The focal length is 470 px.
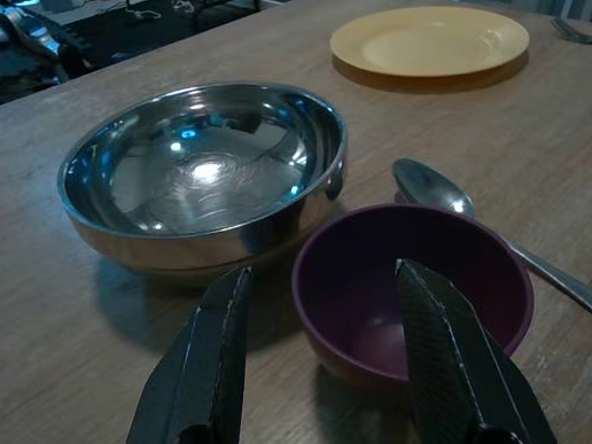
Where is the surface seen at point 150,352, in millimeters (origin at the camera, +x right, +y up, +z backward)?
(-78, -71, -251)

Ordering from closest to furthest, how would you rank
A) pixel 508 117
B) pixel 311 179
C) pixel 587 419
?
1. pixel 587 419
2. pixel 311 179
3. pixel 508 117

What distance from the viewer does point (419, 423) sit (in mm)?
87

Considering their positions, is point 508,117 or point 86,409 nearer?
point 86,409

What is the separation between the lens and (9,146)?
1.442 ft

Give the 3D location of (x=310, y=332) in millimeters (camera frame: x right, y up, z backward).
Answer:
(6, -43, -182)

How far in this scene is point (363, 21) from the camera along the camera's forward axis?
0.56m

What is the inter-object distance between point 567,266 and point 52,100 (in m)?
0.52

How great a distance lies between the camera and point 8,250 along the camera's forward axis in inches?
12.48

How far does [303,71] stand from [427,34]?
0.16 metres

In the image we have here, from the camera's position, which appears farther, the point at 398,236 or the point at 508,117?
the point at 508,117

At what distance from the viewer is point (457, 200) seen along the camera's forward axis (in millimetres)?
304

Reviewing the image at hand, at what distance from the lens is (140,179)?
1.021 ft

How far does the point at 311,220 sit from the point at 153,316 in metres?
0.11

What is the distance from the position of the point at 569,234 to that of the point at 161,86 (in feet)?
1.38

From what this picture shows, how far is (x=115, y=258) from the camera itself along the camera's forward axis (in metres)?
0.24

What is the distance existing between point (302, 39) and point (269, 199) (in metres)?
0.36

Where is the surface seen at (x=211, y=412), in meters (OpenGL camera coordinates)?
(-0.012, -0.027, -0.065)

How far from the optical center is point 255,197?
30.2 cm

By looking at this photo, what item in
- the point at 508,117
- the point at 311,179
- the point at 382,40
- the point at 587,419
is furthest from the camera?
the point at 382,40

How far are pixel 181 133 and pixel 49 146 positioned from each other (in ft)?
0.60

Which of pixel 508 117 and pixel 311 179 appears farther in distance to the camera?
pixel 508 117

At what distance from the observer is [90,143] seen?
296mm
